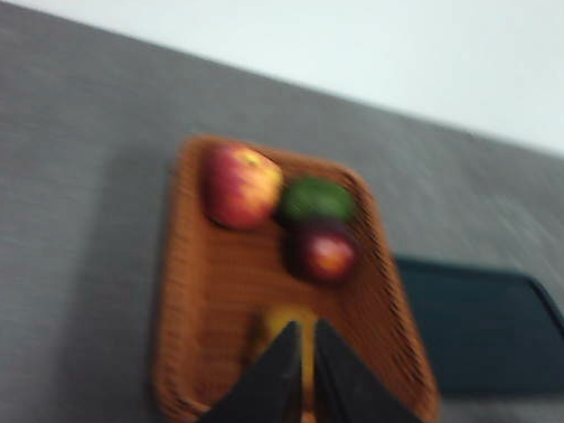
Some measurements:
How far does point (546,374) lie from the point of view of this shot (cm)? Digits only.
49.6
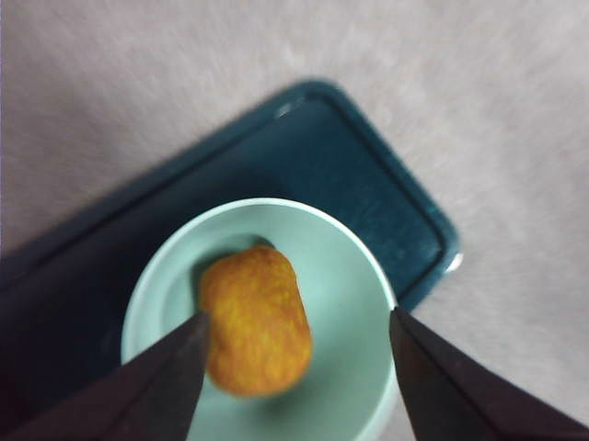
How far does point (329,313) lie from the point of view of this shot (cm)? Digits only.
23.0
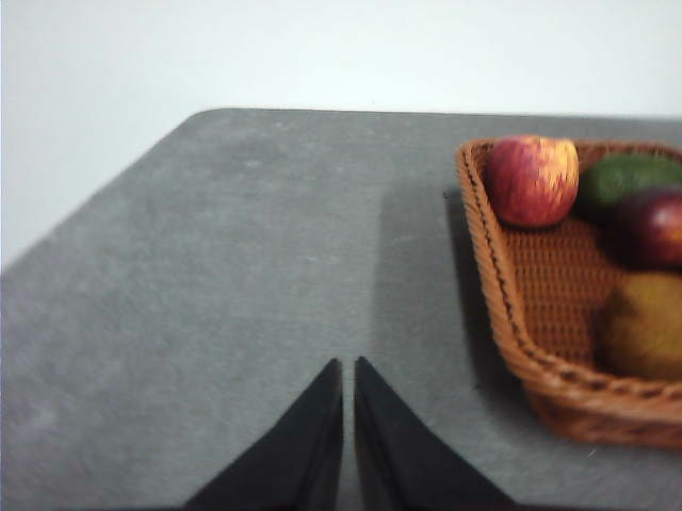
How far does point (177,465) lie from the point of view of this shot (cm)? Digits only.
22.7
